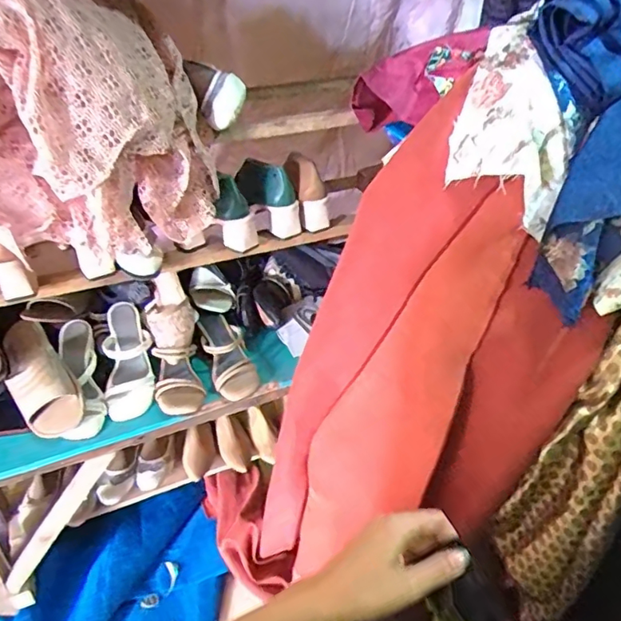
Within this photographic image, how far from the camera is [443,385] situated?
805mm

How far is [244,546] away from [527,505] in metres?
0.696

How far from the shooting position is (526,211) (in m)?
0.712

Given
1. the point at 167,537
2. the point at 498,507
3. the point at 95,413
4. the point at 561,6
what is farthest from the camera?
the point at 167,537

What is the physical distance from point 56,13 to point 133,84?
0.365 ft

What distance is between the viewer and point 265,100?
1002 mm

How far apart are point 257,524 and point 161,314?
0.584 meters

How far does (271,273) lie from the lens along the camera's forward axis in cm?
115.7

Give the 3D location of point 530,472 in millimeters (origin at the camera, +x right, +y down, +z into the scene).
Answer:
(323, 239, 777)

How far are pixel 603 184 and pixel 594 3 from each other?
0.221 metres

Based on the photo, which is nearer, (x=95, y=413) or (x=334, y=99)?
(x=95, y=413)

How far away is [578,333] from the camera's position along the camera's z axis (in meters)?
0.721

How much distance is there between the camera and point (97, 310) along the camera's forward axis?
1067mm

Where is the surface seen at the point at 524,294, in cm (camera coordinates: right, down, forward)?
(29.9, -2.2, 73.7)

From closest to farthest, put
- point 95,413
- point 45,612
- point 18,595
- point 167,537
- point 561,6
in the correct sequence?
point 561,6 → point 95,413 → point 18,595 → point 45,612 → point 167,537

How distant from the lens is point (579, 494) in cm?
76.8

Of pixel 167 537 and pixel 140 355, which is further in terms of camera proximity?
pixel 167 537

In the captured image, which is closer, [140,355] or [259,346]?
[140,355]

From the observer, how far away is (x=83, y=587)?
3.957 ft

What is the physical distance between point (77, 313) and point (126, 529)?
0.590 m

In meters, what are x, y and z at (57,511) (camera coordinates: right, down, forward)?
(-0.467, 0.371, 0.977)

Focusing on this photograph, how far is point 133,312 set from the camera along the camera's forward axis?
1003mm

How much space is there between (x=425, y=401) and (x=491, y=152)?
37.6cm
